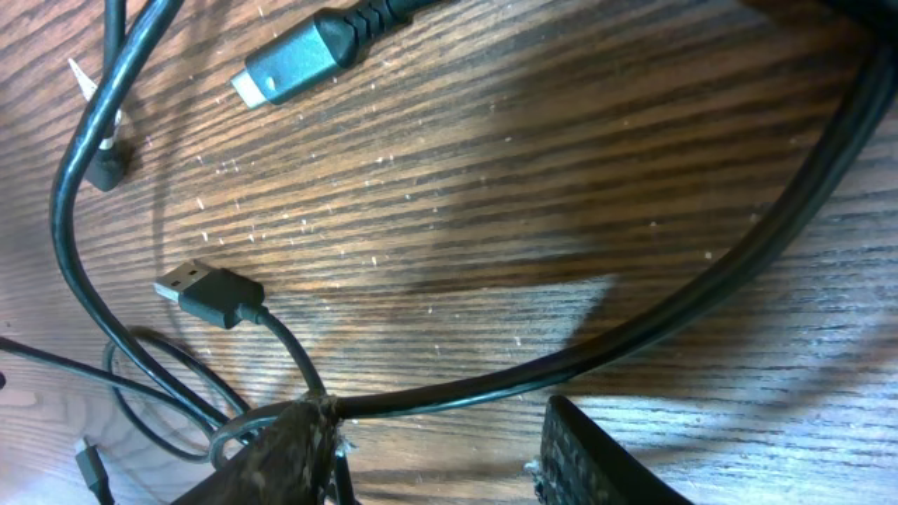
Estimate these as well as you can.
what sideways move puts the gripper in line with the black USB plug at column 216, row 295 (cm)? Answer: 6.5cm left
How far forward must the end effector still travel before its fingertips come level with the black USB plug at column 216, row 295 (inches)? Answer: approx. 1.6in
